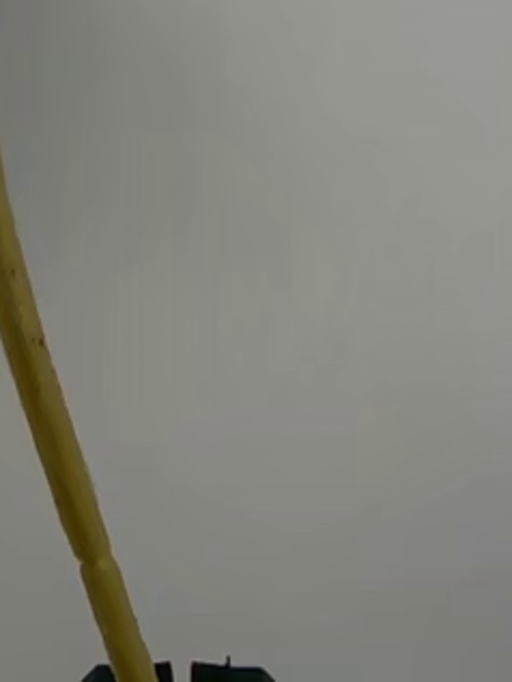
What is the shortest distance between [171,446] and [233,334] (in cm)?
4.4

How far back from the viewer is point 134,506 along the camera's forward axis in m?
0.277

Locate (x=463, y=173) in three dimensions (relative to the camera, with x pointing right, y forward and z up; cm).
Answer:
(9.1, 37.4, 7.4)

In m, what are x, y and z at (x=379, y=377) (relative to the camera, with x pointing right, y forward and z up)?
(0.050, 0.352, -0.014)

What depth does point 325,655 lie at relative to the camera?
350mm

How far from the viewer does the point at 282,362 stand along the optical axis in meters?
0.314

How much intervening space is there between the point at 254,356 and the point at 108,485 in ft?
0.233

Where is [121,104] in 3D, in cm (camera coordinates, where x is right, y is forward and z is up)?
(-4.1, 25.4, 7.3)

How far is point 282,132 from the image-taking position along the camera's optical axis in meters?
0.300

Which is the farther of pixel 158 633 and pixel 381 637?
pixel 381 637

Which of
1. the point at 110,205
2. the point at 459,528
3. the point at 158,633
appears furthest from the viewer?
the point at 459,528

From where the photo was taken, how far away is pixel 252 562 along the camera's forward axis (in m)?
0.316

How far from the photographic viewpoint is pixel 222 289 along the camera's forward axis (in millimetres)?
291

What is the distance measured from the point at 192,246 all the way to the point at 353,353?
92 millimetres

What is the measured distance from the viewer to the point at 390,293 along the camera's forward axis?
35.0 centimetres

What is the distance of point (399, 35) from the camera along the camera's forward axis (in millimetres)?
336

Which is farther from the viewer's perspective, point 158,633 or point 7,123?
point 158,633

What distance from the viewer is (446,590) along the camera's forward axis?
40.1cm

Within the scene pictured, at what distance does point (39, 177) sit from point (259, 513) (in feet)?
0.486

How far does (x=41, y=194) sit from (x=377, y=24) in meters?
0.162

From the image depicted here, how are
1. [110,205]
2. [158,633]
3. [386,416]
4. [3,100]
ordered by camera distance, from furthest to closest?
[386,416] → [158,633] → [110,205] → [3,100]

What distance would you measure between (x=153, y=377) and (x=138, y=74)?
97 millimetres

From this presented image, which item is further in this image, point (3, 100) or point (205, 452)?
point (205, 452)
